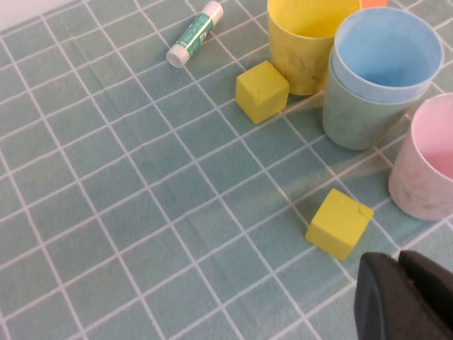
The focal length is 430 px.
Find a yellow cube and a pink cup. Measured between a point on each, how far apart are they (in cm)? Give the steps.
Yellow cube: pixel (338, 224), depth ≈ 31.7 cm
Pink cup: pixel (432, 171), depth ≈ 28.8 cm
Gap in the image plane ≈ 6.6 cm
Depth gap = 31.7 − 28.8 = 2.9 cm
Straight-line distance = √(gap in the image plane² + depth gap²) = √(6.6² + 2.9²) = 7.2 cm
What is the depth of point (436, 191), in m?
0.301
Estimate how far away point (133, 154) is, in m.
0.388
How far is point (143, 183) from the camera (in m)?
0.374
